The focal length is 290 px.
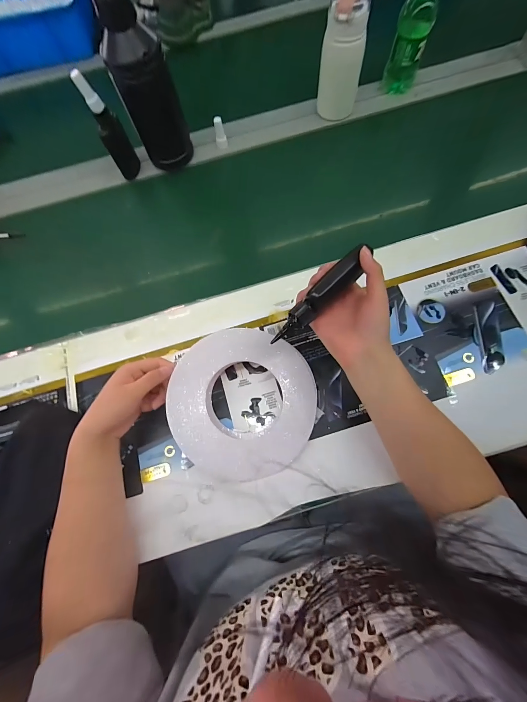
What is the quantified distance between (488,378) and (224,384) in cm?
43.1

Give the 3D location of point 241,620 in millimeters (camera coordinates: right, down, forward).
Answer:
(-22, 273, 287)

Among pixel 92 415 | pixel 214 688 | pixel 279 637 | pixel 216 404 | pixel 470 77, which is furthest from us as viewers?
pixel 470 77

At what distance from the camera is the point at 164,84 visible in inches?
18.37

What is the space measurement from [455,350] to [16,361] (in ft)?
2.23

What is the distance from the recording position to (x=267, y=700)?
216mm

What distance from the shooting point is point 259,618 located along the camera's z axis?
27.7 cm

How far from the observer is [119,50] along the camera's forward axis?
0.42 m

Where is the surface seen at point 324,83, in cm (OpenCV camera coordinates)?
(11.6, -50.5, 55.0)

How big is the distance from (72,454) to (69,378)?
6.32 inches

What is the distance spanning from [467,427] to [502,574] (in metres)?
0.31

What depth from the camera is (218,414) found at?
0.41 m

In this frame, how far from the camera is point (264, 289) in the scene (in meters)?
0.47

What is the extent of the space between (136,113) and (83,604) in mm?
693

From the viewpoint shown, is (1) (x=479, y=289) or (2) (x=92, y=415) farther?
(1) (x=479, y=289)

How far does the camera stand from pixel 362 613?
0.26 metres

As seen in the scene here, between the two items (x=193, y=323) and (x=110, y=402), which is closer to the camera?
(x=110, y=402)

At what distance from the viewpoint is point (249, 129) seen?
0.63m

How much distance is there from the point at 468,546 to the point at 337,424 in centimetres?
18.1

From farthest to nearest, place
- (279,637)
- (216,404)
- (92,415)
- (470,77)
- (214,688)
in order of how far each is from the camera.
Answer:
1. (470,77)
2. (216,404)
3. (92,415)
4. (279,637)
5. (214,688)

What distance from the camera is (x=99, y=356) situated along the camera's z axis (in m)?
0.46

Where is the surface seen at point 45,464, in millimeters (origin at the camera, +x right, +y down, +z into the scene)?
(-293, 153, 389)

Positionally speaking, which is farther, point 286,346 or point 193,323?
point 193,323
